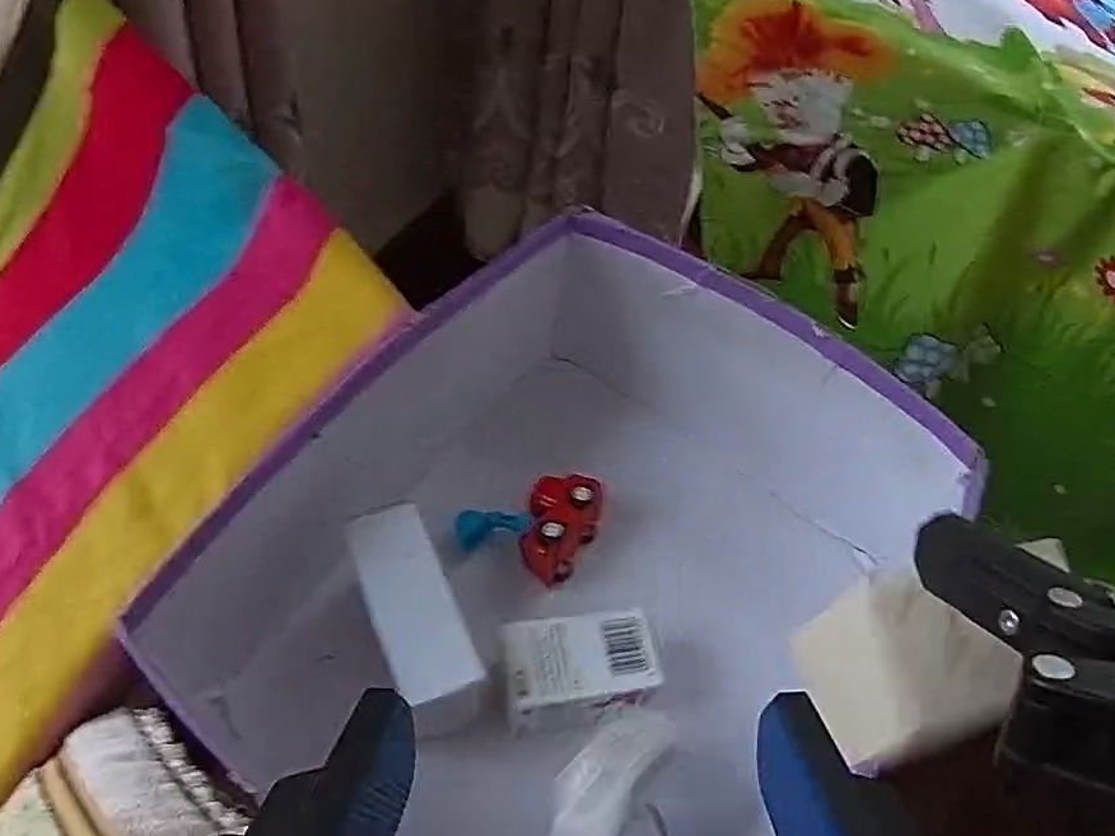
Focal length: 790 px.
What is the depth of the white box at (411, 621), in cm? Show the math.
Actual size ≈ 3.5 cm
Edge pixels: (377, 636), (456, 603)
Size in pixels = √((456 - 377)² + (636 - 603)²) = 86 px
Depth = focal length × actual size / size in pixels = 790 × 3.5 / 86 = 32.2 cm
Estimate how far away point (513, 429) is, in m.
0.438
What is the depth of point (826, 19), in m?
0.396
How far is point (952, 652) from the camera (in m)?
0.170
